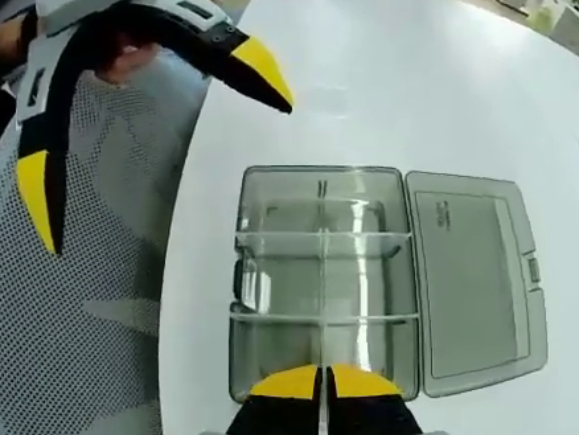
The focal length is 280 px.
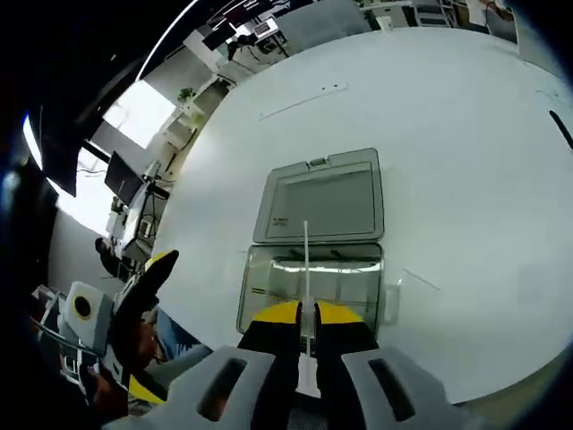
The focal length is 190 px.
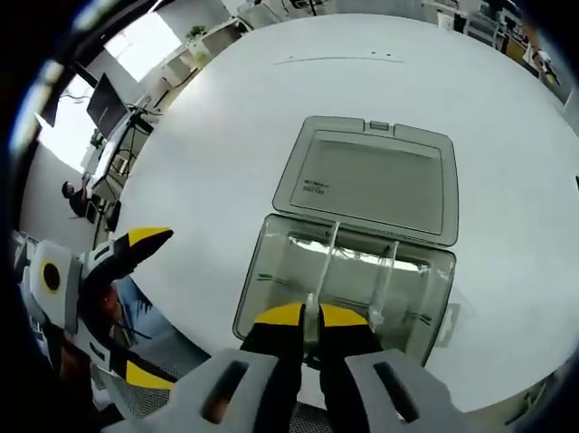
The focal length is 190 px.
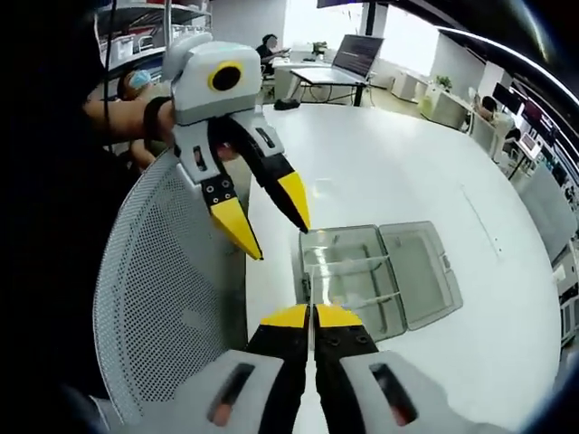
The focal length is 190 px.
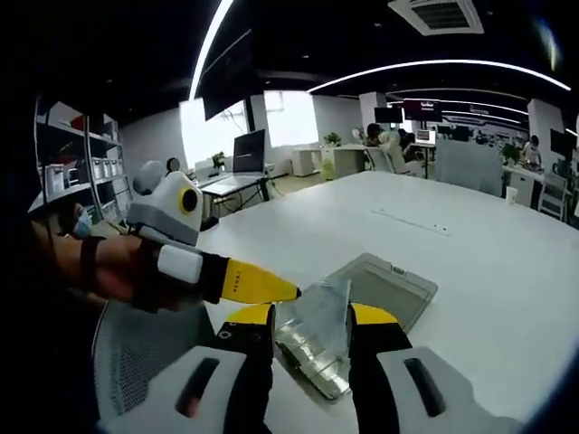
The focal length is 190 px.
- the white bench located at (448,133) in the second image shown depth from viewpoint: 20 centimeters
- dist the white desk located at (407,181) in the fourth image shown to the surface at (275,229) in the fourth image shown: 33 centimeters
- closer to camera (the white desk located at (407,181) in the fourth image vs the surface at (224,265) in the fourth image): the surface at (224,265) in the fourth image
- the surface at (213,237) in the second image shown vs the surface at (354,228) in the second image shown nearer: the surface at (354,228) in the second image shown
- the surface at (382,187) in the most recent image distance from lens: 89 centimeters
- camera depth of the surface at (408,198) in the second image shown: 21 centimeters
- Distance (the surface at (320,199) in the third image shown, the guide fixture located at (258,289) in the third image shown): 10 centimeters
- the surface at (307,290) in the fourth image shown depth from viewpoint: 23 centimeters
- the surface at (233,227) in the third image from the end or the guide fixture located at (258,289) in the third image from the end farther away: the surface at (233,227) in the third image from the end
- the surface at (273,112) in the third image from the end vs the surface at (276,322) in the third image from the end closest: the surface at (276,322) in the third image from the end
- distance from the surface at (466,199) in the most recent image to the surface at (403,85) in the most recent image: 562 centimeters
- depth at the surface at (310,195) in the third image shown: 17 centimeters
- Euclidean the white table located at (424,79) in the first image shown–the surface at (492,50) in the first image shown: 25 centimeters
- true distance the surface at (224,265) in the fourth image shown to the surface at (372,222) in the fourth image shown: 26 centimeters
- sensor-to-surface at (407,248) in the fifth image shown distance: 41 centimeters
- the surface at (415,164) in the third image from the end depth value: 16 centimeters
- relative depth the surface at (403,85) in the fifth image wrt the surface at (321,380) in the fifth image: 385 centimeters
